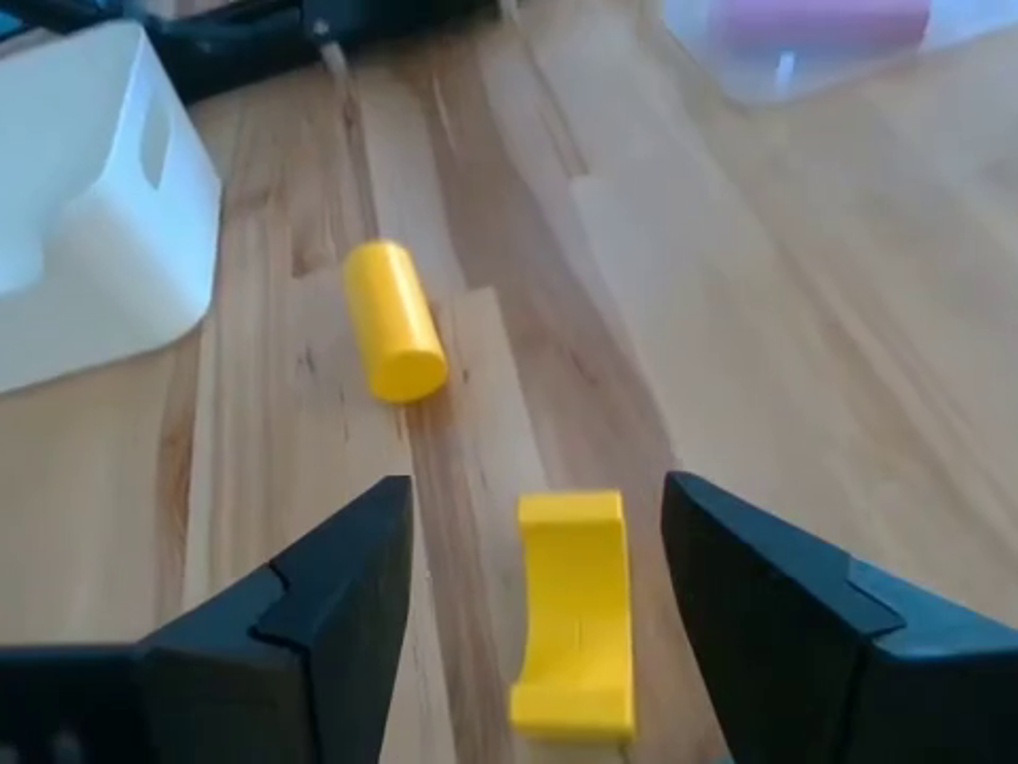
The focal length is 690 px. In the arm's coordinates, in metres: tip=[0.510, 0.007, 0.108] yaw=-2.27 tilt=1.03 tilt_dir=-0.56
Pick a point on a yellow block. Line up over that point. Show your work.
Yellow block: at (573, 701)
Where the gripper would land: (601, 659)
Error right in the image: about -0.007 m
Error up in the image: about -0.011 m
Image right, in the arm's axes = (cos(yaw), sin(yaw)) = (cos(-2.27), sin(-2.27)) = (-0.644, -0.765)
Image up, in the arm's axes = (-sin(yaw), cos(yaw)) = (0.765, -0.644)
Move = error right * image right + error up * image up = -0.007 * (-0.644, -0.765) + (-0.011) * (0.765, -0.644) = (-0.004, 0.012) m
Goal = tip + move = (0.510, 0.007) + (-0.004, 0.012) = (0.506, 0.019) m
Distance to move = sqrt((-0.004)^2 + 0.012^2) = 0.013 m
Lined up before moving (within 0.02 m)? 0.013 < 0.02, so yes
